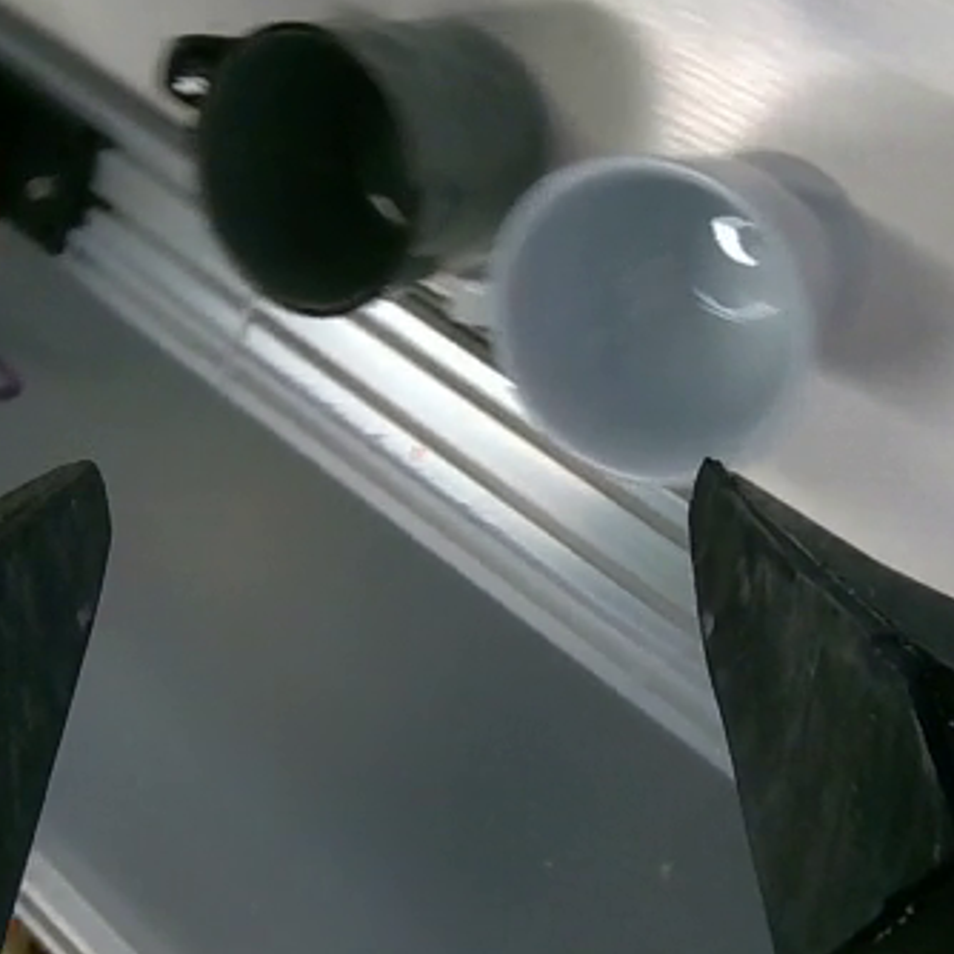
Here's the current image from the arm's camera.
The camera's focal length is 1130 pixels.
| lateral correction for the dark mug at column 341, row 155 | left |
| gripper approach distance the dark mug at column 341, row 155 (centimeters) | 22.7 |
